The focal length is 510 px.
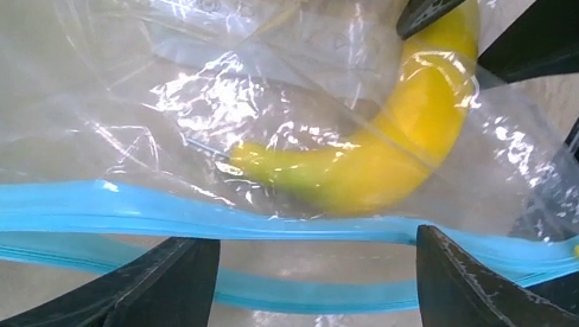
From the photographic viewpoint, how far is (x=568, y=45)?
17.5 centimetres

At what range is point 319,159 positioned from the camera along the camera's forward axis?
0.671ft

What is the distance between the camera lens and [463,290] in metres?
0.09

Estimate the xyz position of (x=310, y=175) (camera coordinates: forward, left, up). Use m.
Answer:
(0.202, -0.009, -0.005)

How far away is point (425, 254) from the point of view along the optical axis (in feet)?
0.41

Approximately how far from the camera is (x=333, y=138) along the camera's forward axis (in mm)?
219

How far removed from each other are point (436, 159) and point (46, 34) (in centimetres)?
15.8

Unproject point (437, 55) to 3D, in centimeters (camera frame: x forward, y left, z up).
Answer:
(21.9, -6.5, 4.8)

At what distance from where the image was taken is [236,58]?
0.711 feet

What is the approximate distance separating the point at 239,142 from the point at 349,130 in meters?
0.05

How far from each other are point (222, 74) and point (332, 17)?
61mm

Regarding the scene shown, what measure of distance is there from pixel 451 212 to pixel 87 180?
0.16 metres

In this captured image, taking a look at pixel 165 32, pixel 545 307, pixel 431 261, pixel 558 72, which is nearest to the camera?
pixel 545 307

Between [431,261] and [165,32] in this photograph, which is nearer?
[431,261]

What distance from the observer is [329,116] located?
0.740 feet

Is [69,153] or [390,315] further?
[390,315]

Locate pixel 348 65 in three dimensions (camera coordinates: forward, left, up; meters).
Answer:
(0.235, -0.028, 0.045)

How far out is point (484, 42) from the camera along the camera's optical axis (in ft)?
0.88

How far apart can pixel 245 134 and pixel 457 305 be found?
0.440ft

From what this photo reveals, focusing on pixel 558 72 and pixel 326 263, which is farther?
pixel 326 263

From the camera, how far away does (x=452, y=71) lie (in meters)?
0.22

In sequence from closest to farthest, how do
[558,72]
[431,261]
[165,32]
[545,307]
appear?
[545,307], [431,261], [558,72], [165,32]

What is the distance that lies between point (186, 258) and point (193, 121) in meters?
0.10
